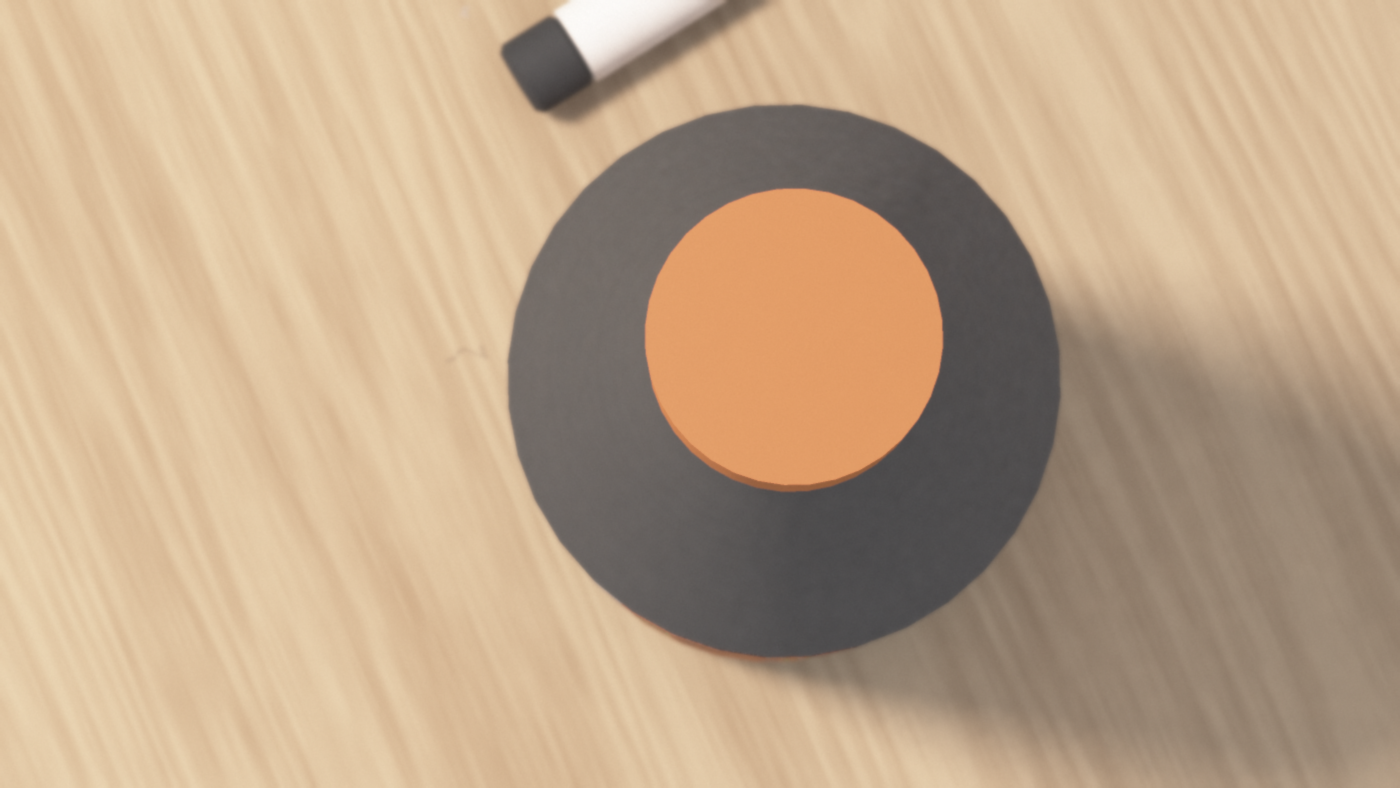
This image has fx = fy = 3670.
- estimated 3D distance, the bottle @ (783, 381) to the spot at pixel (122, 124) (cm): 20
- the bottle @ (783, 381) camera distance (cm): 37
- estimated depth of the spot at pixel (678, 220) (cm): 40
